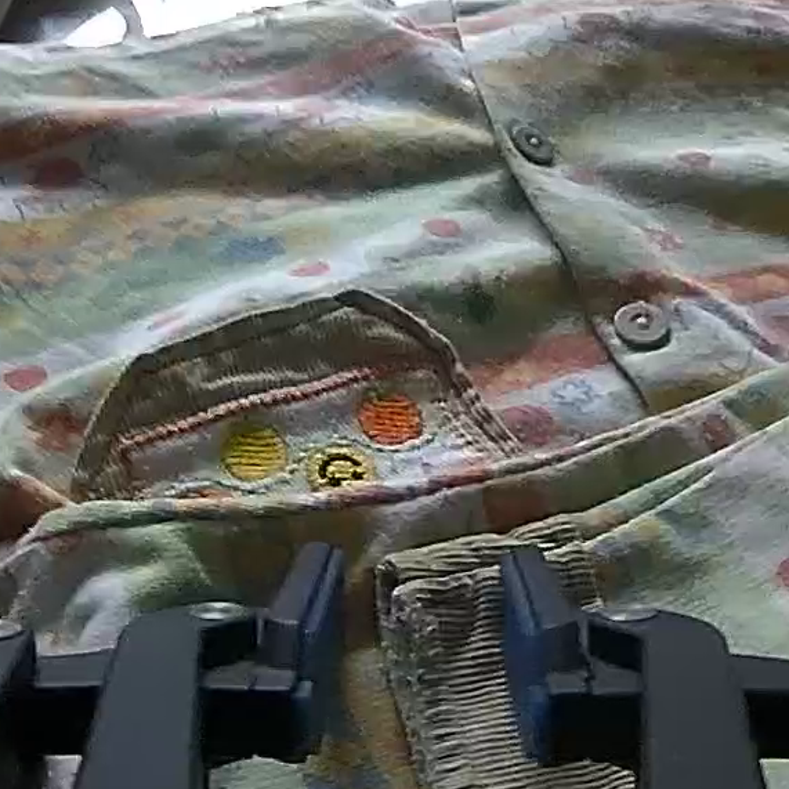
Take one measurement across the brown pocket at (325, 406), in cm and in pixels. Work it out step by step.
Physical size ≈ 8.4 cm
Edges: (76, 458), (468, 377)
Size in pixels = √((468 - 76)² + (458 - 377)²) = 400 px
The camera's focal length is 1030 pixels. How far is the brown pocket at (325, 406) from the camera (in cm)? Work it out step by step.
Distance = focal length · physical size / size in pixels = 1030 · 8.4 / 400 = 21.6 cm
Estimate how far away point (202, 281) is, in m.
0.242
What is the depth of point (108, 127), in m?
0.273
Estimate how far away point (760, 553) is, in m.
0.174
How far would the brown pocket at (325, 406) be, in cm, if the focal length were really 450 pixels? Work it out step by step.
Distance = focal length · physical size / size in pixels = 450 · 8.4 / 400 = 9.4 cm
